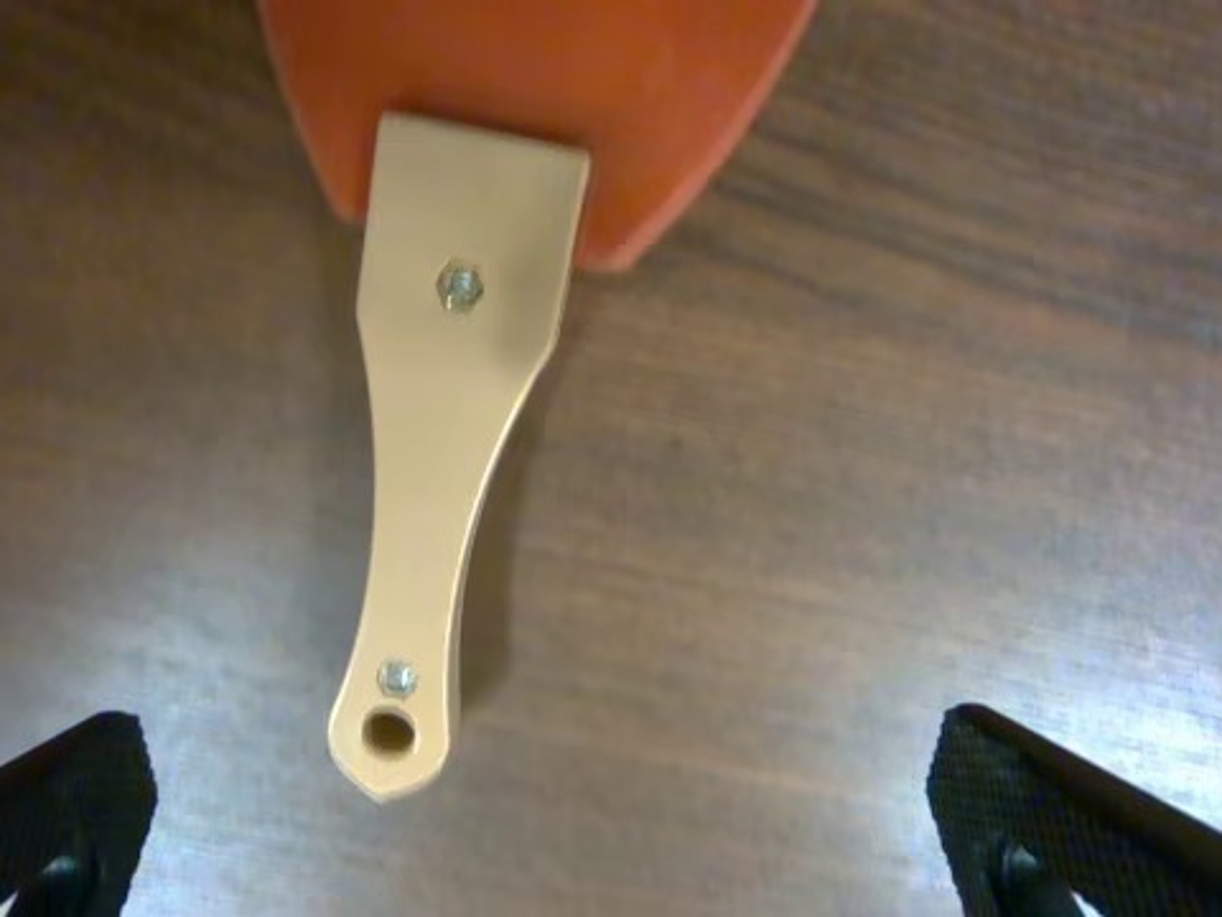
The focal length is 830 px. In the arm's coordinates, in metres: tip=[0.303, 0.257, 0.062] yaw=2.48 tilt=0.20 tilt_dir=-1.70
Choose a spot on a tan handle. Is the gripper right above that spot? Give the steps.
Tan handle: at (474, 189)
Spot straight below the gripper: (580, 530)
Error right in the image ≈ -0.017 m
Error up in the image ≈ 0.063 m
Image right, in the arm's axes = (cos(yaw), sin(yaw)) = (cos(2.48), sin(2.48)) = (-0.789, 0.614)
Image up, in the arm's axes = (-sin(yaw), cos(yaw)) = (-0.614, -0.789)
Move = error right × image right + error up × image up = -0.017 × (-0.789, 0.614) + 0.063 × (-0.614, -0.789) = (-0.025, -0.060) m
New position = tip + move = (0.303, 0.257) + (-0.025, -0.060) = (0.278, 0.197) m
Distance to move = √((-0.025)² + (-0.060)²) = 0.065 m
Lined up (within 0.02 m)? 0.065 ≥ 0.02, so no
